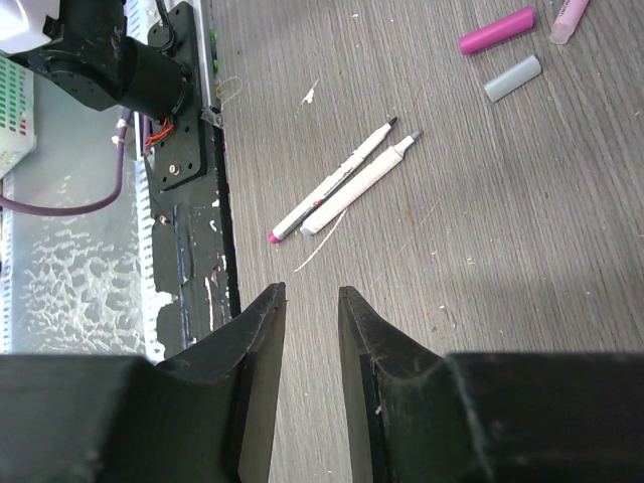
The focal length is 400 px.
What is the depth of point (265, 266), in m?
0.333
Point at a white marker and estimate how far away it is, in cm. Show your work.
Position in the image: (392, 156)
Edge pixels: (302, 233), (419, 133)
Size in the image = sqrt((419 - 302)^2 + (233 - 133)^2) = 154 px
Real size: about 11.1 cm
Depth = focal length * real size / size in the image = 400 * 11.1 / 154 = 28.8 cm
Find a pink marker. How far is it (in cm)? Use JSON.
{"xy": [517, 22], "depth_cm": 22.8}
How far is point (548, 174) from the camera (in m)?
0.223
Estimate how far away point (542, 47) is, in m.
0.230
